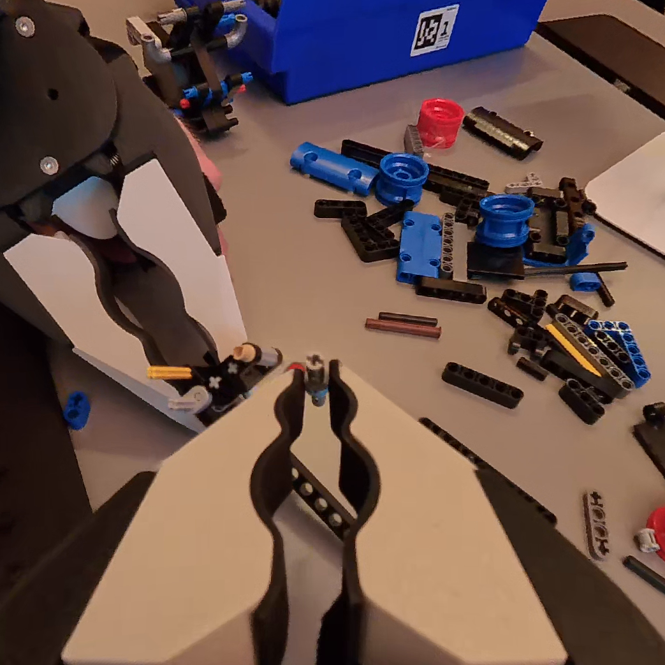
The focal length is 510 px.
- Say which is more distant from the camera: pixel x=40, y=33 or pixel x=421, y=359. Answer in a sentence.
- Pixel x=421, y=359 is deeper.
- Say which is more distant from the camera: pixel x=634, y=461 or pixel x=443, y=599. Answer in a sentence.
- Pixel x=634, y=461 is deeper.
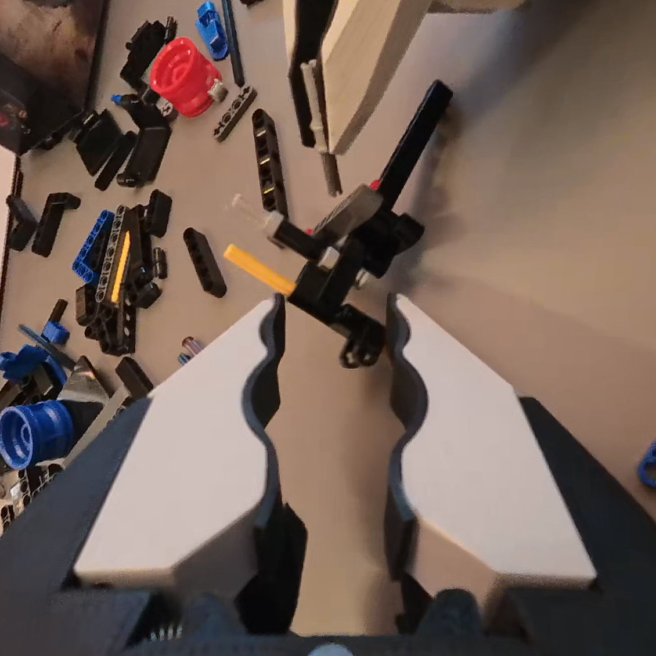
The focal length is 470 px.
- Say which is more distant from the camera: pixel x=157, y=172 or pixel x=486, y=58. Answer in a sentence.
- Pixel x=157, y=172 is deeper.
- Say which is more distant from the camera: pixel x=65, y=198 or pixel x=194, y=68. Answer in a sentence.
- Pixel x=65, y=198 is deeper.
